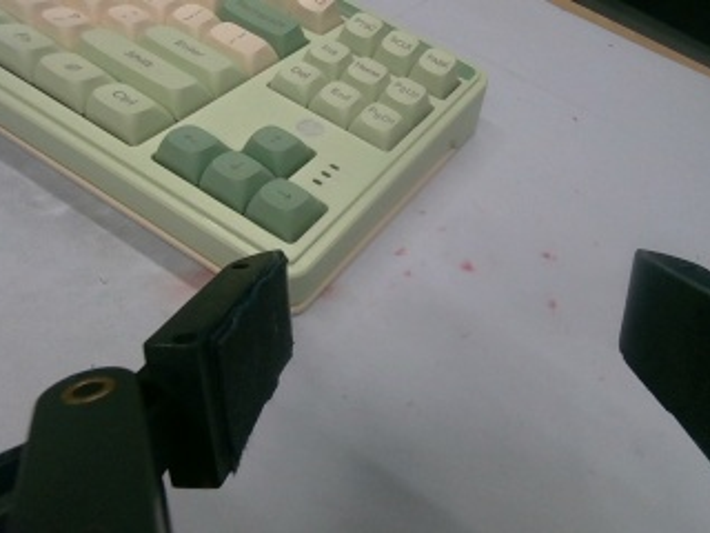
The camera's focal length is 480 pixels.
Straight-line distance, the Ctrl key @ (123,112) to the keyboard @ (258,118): 4 centimeters.
